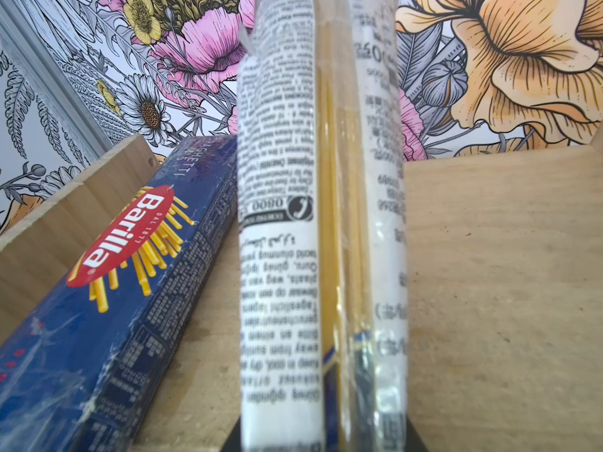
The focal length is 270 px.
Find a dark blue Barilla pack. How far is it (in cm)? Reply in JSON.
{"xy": [55, 400], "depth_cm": 9.5}
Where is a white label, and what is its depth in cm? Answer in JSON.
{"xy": [283, 409], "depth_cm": 5.2}
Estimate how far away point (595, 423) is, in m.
0.10
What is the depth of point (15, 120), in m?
0.47
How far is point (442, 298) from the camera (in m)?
0.14
